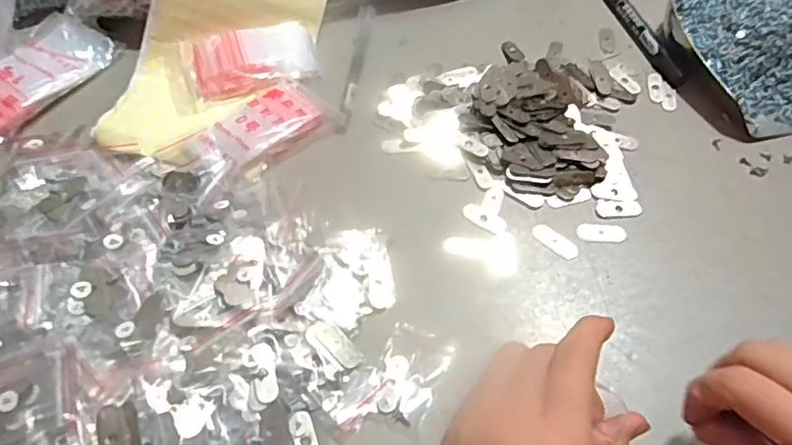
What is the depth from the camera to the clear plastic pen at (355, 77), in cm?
50.8
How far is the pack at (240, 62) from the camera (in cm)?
49.1
